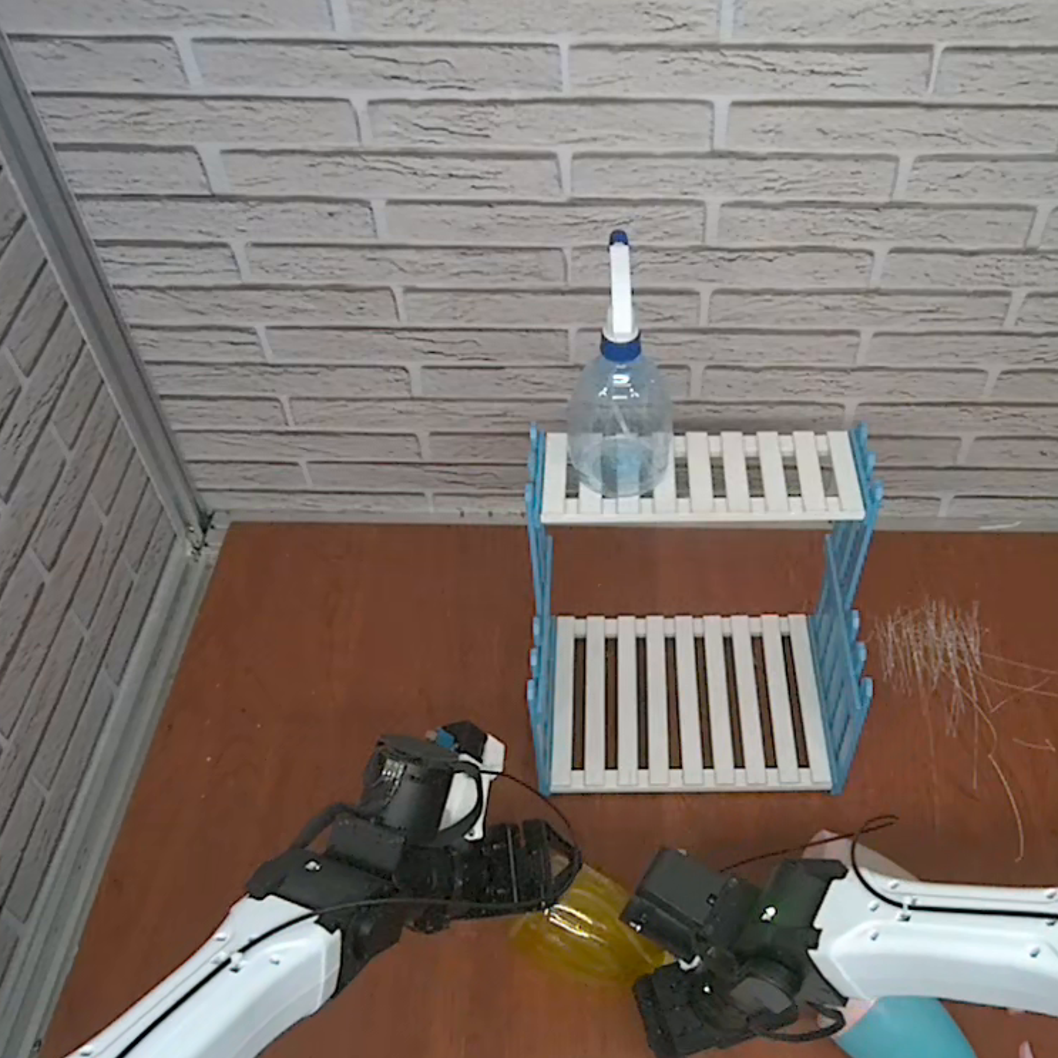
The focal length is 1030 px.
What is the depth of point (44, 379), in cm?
96.5
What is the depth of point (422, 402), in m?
1.137
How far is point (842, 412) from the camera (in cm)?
115.4
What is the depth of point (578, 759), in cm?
100.5
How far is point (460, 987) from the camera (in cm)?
88.2
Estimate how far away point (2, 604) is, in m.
0.896
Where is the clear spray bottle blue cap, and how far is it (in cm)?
(620, 422), 88.8 cm
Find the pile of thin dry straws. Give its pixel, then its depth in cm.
(941, 642), 112.3 cm
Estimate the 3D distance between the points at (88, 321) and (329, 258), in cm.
25.0
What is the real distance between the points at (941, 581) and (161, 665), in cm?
88.0
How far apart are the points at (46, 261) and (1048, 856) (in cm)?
109.3
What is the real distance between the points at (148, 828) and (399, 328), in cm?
55.3
